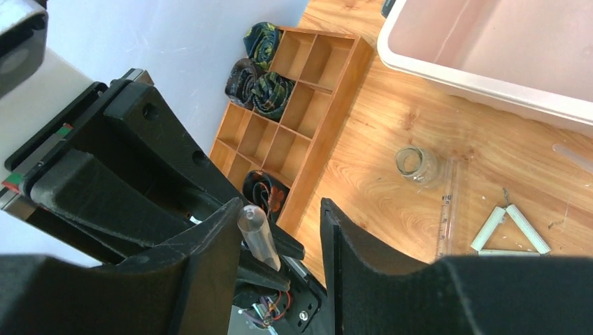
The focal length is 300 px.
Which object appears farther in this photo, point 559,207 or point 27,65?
point 559,207

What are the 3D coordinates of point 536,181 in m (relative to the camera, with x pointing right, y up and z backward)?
(0.262, -0.017, -0.321)

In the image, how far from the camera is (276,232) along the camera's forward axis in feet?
0.535

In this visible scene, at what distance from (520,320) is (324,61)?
0.547m

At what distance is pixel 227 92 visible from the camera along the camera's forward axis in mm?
611

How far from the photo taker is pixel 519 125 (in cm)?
34.0

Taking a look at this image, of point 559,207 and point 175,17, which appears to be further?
point 175,17

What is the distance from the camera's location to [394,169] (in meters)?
0.429

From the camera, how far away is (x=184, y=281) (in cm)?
6.4

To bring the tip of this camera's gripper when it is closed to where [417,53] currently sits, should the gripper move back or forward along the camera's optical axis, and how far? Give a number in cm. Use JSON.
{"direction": "forward", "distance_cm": 19.4}

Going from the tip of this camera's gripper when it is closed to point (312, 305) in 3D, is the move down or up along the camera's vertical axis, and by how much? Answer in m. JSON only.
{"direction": "down", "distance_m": 0.198}

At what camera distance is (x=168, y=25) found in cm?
51.2

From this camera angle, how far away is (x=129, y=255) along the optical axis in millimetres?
146

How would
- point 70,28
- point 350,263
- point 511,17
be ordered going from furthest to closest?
point 70,28, point 511,17, point 350,263

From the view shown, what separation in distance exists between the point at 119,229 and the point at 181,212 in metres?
0.051

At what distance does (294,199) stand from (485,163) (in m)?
0.272

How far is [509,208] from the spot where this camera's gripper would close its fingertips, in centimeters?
30.0

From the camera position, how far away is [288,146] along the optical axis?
557 millimetres

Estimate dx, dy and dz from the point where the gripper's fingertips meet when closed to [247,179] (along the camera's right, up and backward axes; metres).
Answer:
(-0.074, -0.003, -0.366)

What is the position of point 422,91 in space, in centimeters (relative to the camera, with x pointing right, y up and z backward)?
(18.0, 10.4, -42.1)

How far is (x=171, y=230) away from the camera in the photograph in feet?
0.447

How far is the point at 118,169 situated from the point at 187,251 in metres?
0.077

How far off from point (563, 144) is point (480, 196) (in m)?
0.095

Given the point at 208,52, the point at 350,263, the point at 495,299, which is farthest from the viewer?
the point at 208,52

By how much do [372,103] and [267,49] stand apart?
243mm

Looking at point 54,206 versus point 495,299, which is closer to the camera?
point 495,299

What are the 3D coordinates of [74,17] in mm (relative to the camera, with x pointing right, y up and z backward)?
(-317, 214, -430)
